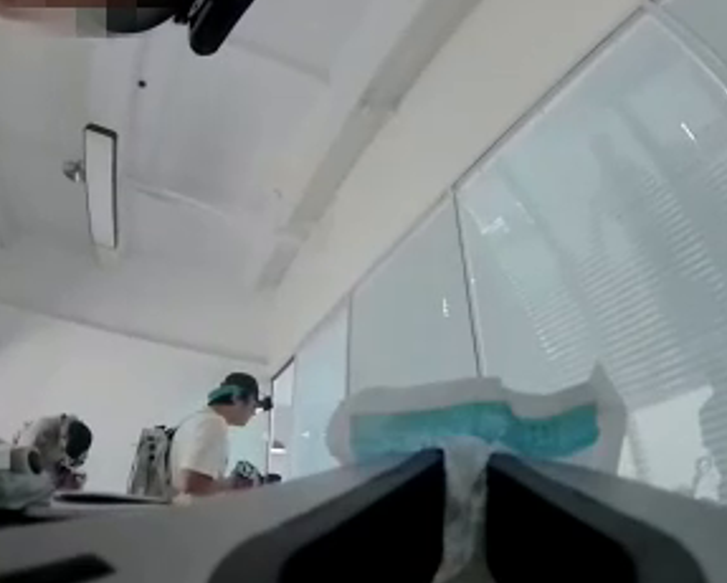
I need to know which is nearer the camera, the point at (525, 62) or the point at (662, 201). Use a full sentence.

Between the point at (525, 62) and the point at (662, 201), the one more in the foreground is the point at (662, 201).

what depth is the point at (505, 335) at
Use a full sentence.

Looking through the camera, the point at (505, 335) is about 1.21 m away.

Which is farther from the spot the photo was taken from, the point at (132, 269) or the point at (436, 138)? Use a full sentence.

Of the pair the point at (132, 269) and the point at (436, 138), the one farther out is the point at (132, 269).

